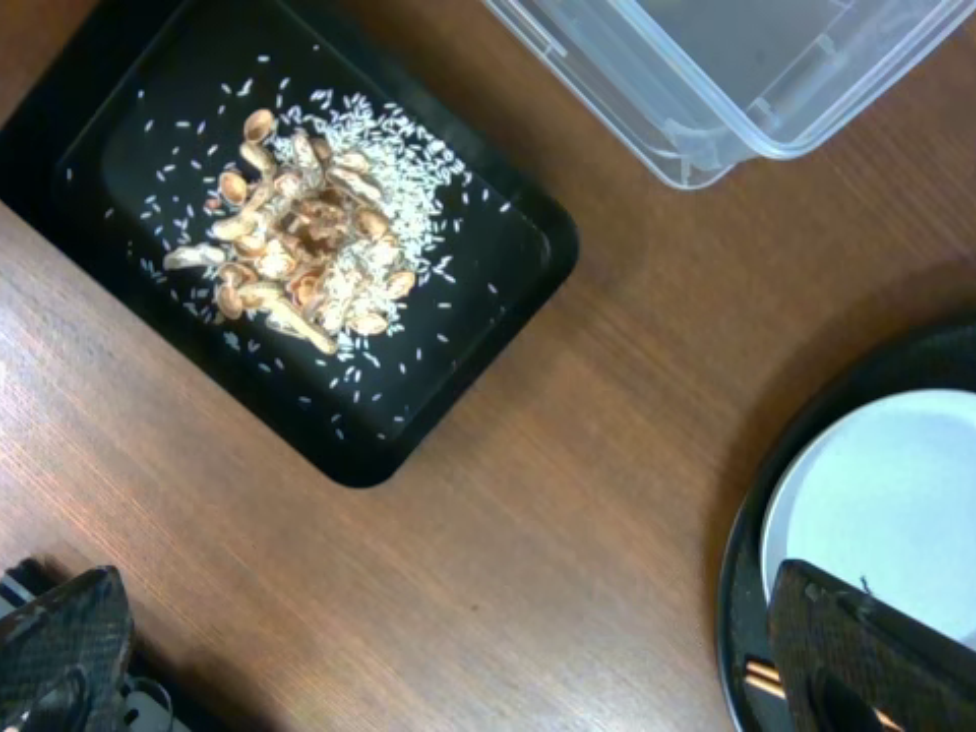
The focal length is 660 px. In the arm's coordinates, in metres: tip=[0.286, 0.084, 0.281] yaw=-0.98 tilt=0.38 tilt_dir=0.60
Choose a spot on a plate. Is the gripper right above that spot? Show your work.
Plate: pixel (930, 501)
Where the gripper would land: (455, 389)
Gap right in the picture ≈ 0.281 m
Gap up in the picture ≈ -0.063 m
Picture right, in the arm's axes = (cos(yaw), sin(yaw)) = (cos(-0.98), sin(-0.98)) = (0.557, -0.830)
Picture up, in the arm's axes = (-sin(yaw), cos(yaw)) = (0.830, 0.557)
Move = gap right × picture right + gap up × picture up = 0.281 × (0.557, -0.830) + (-0.063) × (0.830, 0.557) = (0.104, -0.268) m
Target = tip + move = (0.286, 0.084) + (0.104, -0.268) = (0.390, -0.184) m
Length of the move = √(0.104² + (-0.268)²) = 0.287 m
Lined up (within 0.02 m)? 0.287 ≥ 0.02, so no
